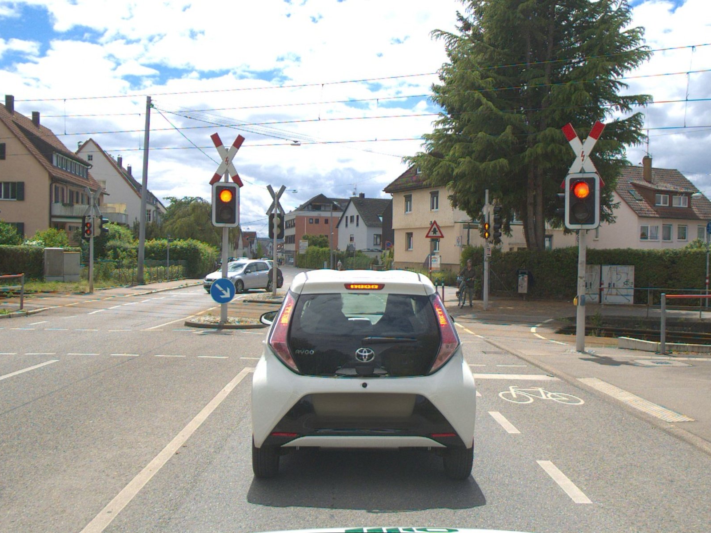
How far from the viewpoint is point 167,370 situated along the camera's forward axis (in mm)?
10278

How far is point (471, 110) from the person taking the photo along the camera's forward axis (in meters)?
26.9

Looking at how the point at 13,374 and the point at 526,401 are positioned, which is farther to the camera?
the point at 13,374

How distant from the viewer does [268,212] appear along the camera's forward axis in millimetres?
29640

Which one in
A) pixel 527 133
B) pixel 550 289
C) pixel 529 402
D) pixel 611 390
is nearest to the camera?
pixel 529 402

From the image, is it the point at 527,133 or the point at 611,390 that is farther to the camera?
the point at 527,133

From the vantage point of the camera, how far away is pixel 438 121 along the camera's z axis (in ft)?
90.6

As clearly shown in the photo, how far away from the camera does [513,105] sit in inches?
1072

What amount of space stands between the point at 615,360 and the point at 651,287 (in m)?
11.6

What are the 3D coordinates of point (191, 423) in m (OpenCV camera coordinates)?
(-1.61, 1.47, 7.10)

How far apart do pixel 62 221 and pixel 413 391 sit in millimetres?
54638

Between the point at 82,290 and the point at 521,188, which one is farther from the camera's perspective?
the point at 82,290

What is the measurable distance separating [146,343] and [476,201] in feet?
52.4

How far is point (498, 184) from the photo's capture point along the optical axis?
25964mm

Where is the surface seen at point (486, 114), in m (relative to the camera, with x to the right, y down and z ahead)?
(4.64, -5.13, 25.28)

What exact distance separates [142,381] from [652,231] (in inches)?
2215

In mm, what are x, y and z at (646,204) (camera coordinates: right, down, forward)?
(23937, -4883, 58706)

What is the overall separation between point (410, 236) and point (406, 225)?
998 mm

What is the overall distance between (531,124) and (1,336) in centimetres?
1954

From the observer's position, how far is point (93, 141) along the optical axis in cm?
7937

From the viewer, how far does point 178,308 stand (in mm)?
23809

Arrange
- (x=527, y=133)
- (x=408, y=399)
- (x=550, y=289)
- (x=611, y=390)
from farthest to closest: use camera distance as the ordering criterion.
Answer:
(x=550, y=289) > (x=527, y=133) > (x=611, y=390) > (x=408, y=399)

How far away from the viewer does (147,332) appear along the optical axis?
613 inches
